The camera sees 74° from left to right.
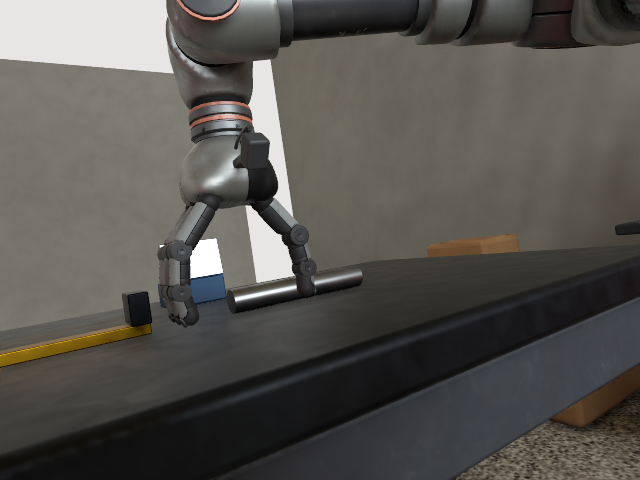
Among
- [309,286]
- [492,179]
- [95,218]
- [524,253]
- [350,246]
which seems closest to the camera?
[309,286]

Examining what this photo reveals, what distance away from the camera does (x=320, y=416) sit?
1.233 feet

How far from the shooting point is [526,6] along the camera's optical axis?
1.221 ft

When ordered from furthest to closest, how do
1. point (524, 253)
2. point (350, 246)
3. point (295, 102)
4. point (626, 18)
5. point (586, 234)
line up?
point (295, 102) > point (350, 246) > point (586, 234) > point (524, 253) > point (626, 18)

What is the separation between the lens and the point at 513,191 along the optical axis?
3.210 m

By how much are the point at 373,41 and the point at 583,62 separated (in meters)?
2.167

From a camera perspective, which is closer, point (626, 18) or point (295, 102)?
point (626, 18)

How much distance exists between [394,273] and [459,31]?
725 mm

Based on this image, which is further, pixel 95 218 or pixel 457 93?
pixel 95 218

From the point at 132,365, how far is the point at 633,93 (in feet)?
10.022

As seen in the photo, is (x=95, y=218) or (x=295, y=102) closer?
(x=295, y=102)

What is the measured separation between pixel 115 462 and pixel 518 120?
3402 millimetres

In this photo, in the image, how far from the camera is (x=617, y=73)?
8.355 feet

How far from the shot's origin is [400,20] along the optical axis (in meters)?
0.369

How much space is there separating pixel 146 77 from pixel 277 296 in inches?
351.35

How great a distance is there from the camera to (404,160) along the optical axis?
4.144m

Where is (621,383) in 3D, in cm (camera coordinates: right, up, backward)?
(140.9, -67.1, -197.5)

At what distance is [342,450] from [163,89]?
9.281 m

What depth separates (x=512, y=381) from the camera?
54.9cm

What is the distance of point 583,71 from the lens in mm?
2702

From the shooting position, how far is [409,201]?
13.627 ft

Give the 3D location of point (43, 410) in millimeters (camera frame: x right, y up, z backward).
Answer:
(-227, -140, -347)

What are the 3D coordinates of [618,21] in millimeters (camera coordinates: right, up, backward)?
(218, 159, -308)
